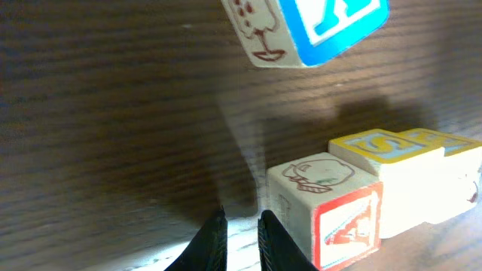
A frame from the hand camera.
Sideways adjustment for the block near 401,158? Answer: Right 0.06 m
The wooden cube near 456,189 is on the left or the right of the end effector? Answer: Right
